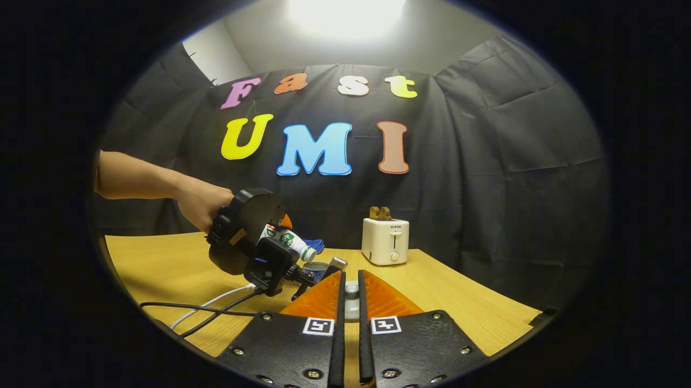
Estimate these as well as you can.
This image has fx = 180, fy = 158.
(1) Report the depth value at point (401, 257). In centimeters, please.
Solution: 49.5cm
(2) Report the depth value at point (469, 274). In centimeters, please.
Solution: 49.9cm
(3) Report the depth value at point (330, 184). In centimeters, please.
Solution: 77.9cm
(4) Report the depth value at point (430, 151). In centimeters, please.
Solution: 75.7cm
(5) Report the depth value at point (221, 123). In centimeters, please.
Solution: 83.6cm
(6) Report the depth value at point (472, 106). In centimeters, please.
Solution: 57.3cm
